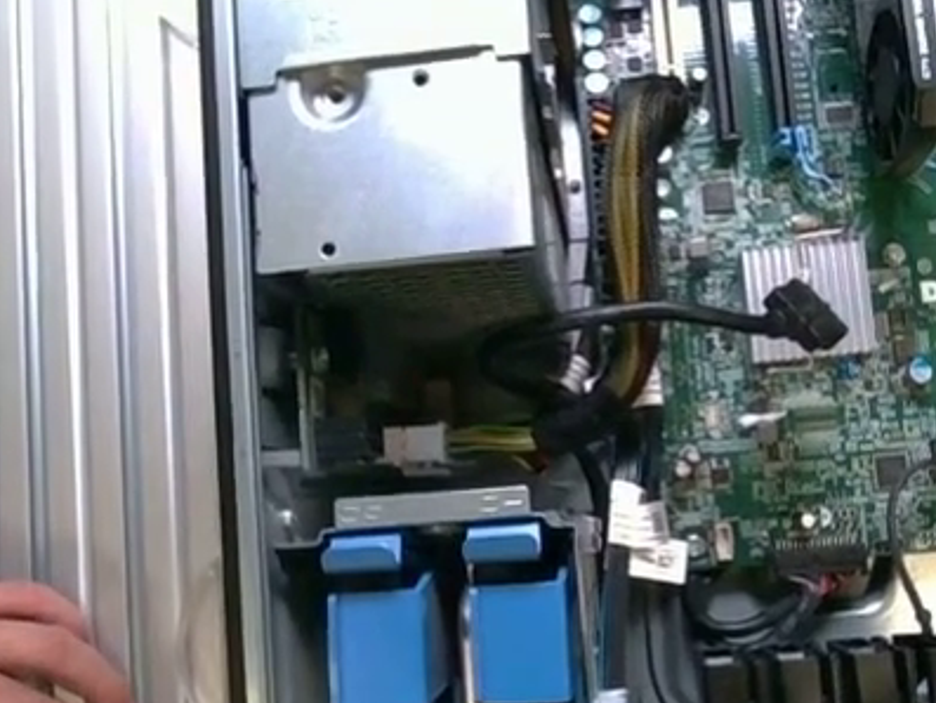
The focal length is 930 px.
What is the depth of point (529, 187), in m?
0.206
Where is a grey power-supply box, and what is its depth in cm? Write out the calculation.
Pixel: (399, 62)
Opposite edges: (246, 96), (545, 69)
Size in the image = sqrt((545 - 246)^2 + (96 - 69)^2) = 300 px
Actual size: about 6.9 cm
Depth = focal length * actual size / size in the image = 930 * 6.9 / 300 = 21.4 cm
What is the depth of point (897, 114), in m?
0.297
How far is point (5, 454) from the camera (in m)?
0.393
